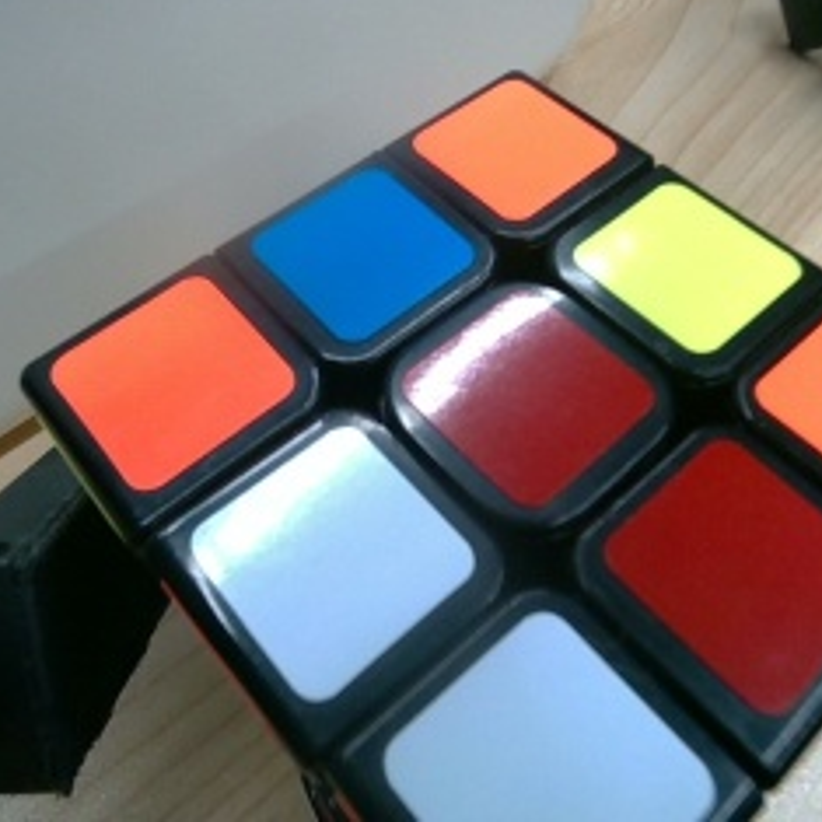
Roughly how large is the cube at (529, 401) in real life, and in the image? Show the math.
Real size ≈ 1.5 cm
Opposite edges: (454, 327), (613, 485)
Size in pixels = √((613 − 454)² + (485 − 327)²) = 224 px
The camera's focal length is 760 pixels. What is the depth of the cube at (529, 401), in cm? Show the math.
Depth = focal length × real size ÷ size in pixels = 760 × 1.5 ÷ 224 = 5.1 cm
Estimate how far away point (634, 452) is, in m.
0.049
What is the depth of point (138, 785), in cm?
12.1
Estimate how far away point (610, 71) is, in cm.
22.6
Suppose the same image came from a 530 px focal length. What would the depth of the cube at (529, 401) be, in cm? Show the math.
Depth = focal length × real size ÷ size in pixels = 530 × 1.5 ÷ 224 = 3.5 cm
